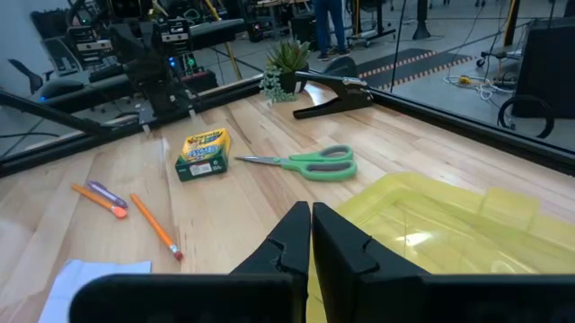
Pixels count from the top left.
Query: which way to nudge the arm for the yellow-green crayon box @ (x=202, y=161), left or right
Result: left
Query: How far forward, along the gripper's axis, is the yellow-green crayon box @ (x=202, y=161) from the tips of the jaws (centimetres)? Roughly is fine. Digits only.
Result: 30
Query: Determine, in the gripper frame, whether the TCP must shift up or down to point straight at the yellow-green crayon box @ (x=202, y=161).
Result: down
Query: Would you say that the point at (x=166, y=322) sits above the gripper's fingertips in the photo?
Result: no
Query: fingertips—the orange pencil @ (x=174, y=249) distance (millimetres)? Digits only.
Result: 242
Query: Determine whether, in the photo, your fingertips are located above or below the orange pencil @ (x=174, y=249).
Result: above
